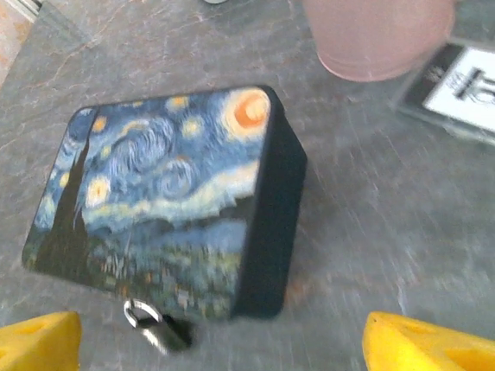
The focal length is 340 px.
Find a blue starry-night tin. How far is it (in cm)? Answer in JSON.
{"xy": [168, 205], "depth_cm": 18.8}
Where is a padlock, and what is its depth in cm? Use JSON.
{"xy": [159, 327], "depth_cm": 21.9}
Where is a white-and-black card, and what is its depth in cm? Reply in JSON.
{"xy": [460, 83], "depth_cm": 19.9}
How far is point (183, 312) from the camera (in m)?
0.162
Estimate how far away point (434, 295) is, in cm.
17.9
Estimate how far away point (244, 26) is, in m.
0.319
